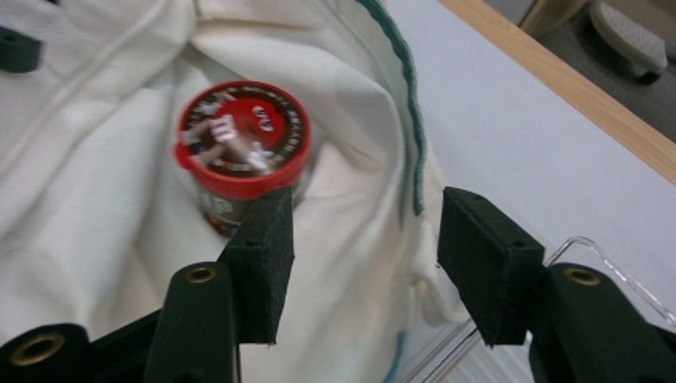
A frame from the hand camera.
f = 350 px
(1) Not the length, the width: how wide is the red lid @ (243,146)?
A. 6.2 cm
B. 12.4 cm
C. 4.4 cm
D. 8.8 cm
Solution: A
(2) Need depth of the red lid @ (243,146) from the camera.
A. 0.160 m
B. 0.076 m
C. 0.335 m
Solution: A
